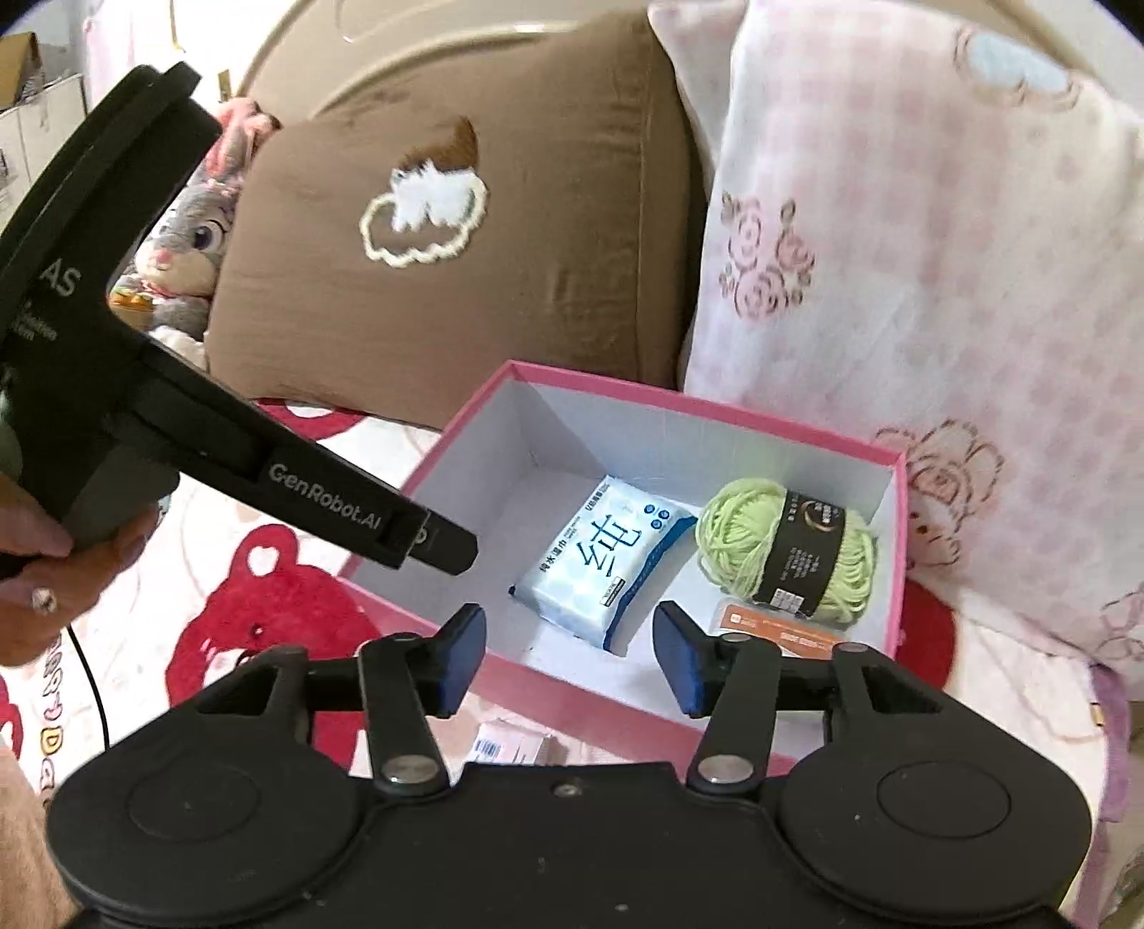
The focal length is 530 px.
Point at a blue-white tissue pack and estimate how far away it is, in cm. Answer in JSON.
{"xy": [608, 554], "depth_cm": 36.3}
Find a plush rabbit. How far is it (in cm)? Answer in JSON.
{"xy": [190, 244], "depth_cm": 54.9}
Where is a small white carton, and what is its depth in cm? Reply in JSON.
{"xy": [512, 747], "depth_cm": 28.9}
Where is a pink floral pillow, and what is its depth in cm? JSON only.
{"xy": [930, 286], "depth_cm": 22.7}
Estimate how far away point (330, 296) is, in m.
0.452
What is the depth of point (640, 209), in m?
0.309
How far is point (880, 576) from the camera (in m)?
0.273
